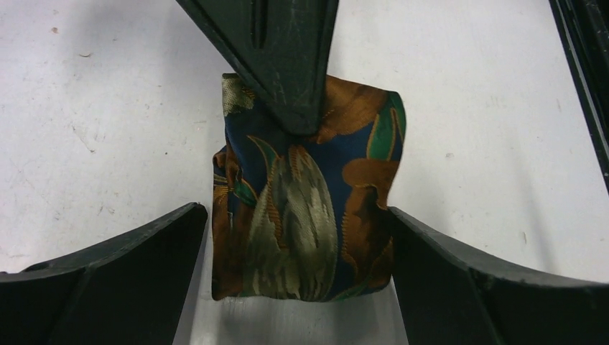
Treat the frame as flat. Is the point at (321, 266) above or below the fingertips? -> below
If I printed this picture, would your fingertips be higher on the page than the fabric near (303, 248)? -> yes
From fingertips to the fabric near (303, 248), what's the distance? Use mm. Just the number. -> 47
